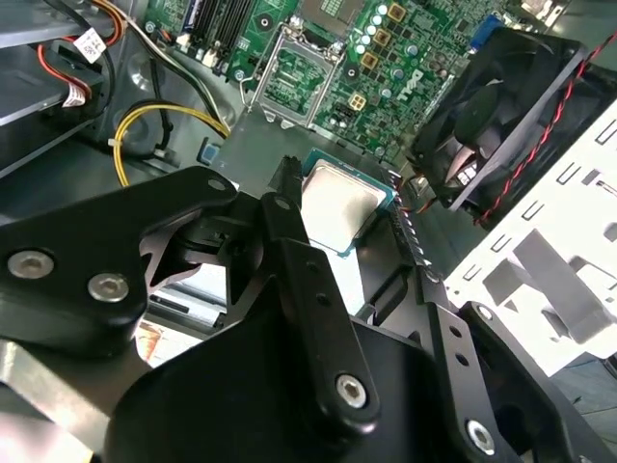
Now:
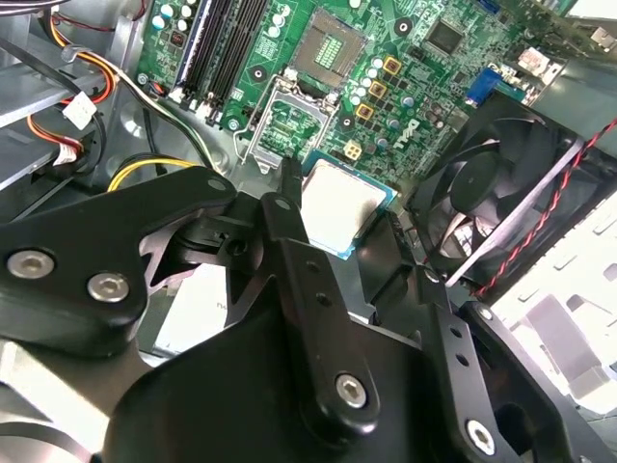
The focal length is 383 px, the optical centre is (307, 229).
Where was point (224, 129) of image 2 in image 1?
[230, 81]
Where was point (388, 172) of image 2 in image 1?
[392, 124]
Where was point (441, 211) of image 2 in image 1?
[445, 153]
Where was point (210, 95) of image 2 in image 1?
[217, 43]
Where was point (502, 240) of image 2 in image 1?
[506, 159]
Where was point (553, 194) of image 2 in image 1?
[557, 106]
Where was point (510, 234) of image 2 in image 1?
[514, 152]
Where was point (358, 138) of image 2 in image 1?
[362, 89]
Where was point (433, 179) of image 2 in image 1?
[437, 123]
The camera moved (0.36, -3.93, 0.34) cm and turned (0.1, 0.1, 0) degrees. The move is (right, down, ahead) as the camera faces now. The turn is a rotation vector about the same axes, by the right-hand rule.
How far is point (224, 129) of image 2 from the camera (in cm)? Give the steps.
Same point in image 1: (230, 81)
Lens distortion: small
Without the rotation = (230, 81) rotated by (-0.1, -0.1, 0) degrees = (229, 82)
Disparity in y = 82 - 129 = -47 px
Pixels from centre = 82 - 229 = -147 px
Depth = (focal length · move down - pixels from centre · move ahead) / disparity = (383 · (-3.93) - (-147) · 0.34) / (-47) = (-1505.19 - (-49.98)) / (-47) = -1455.21 / (-47) = 31.0 cm
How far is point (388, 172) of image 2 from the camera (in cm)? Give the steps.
Same point in image 1: (392, 124)
Lens distortion: small
Without the rotation = (392, 124) rotated by (-0.1, -0.1, 0) degrees = (391, 125)
Disparity in y = 125 - 172 = -47 px
Pixels from centre = 125 - 229 = -104 px
Depth = (focal length · move down - pixels from centre · move ahead) / disparity = (383 · (-3.93) - (-104) · 0.34) / (-47) = (-1505.19 - (-35.36)) / (-47) = -1469.83 / (-47) = 31.3 cm
